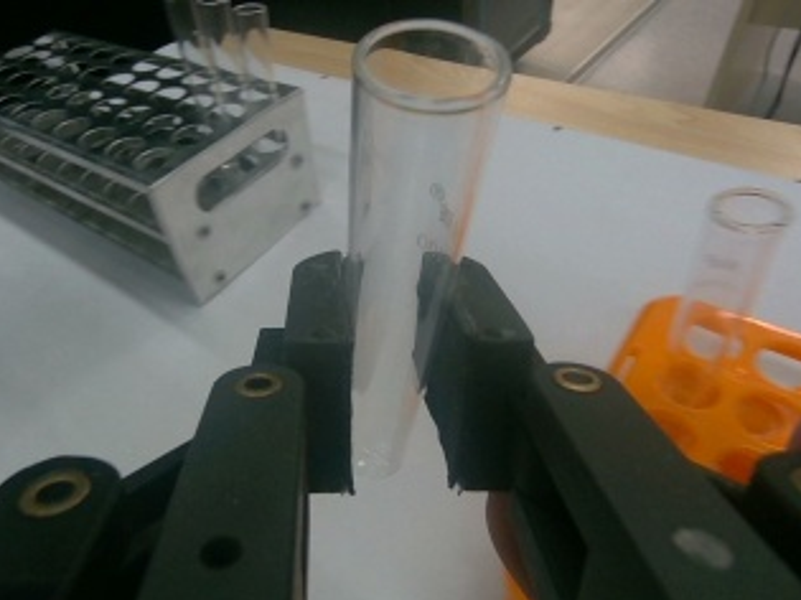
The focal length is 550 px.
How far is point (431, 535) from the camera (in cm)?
19.5
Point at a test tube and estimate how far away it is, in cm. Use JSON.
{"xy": [751, 214], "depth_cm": 12.0}
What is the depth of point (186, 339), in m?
0.273
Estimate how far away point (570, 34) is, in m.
2.070
